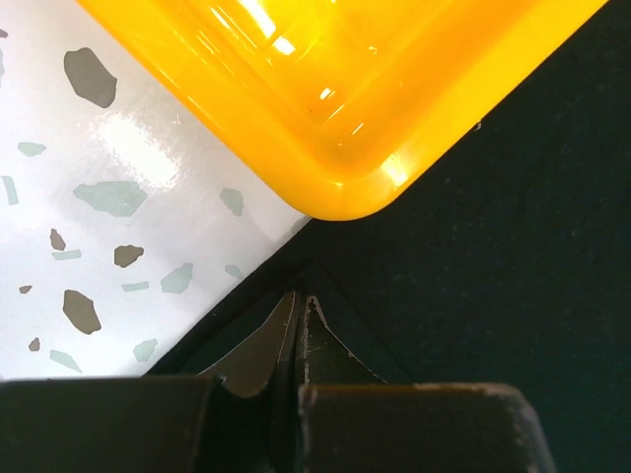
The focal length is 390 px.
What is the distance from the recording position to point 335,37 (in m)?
0.131

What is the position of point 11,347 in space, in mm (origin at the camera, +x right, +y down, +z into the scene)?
(-130, 45, 159)

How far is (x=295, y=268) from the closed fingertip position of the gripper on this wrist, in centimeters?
1.8

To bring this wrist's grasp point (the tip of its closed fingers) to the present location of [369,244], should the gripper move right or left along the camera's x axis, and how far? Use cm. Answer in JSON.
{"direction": "right", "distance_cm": 2.8}

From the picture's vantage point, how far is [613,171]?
0.162 meters

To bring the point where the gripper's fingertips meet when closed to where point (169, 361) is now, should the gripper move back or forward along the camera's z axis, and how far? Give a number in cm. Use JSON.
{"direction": "forward", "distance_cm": 2.0}

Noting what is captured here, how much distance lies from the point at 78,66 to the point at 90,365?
0.121 m

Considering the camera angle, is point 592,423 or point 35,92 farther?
point 592,423

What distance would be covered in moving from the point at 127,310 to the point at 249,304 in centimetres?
5.1

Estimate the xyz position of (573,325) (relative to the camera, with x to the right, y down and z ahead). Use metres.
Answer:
(0.125, 0.043, 0.188)

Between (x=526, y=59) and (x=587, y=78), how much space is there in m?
0.089

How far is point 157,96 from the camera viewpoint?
0.437ft

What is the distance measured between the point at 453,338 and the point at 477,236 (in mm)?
52

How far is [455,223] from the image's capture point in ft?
0.532

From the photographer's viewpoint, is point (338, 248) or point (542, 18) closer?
point (542, 18)

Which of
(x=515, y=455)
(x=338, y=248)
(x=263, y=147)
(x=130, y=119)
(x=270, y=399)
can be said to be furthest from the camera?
(x=338, y=248)

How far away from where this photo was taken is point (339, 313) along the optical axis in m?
0.171

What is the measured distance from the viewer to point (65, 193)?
0.141 metres

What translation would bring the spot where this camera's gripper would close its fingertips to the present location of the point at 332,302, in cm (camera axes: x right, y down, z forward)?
(1.3, 0.3, 2.0)

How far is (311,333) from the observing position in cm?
10.4

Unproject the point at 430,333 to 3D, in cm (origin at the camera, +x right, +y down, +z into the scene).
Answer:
(5.1, 4.4, 18.0)

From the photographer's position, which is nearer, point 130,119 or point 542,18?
point 542,18

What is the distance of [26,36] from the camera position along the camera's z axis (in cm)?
12.3

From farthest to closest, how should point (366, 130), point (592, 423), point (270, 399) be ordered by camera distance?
point (592, 423), point (366, 130), point (270, 399)

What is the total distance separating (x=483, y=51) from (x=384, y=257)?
0.309 ft

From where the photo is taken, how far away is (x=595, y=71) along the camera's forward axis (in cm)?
14.7

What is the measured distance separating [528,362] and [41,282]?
0.225 metres
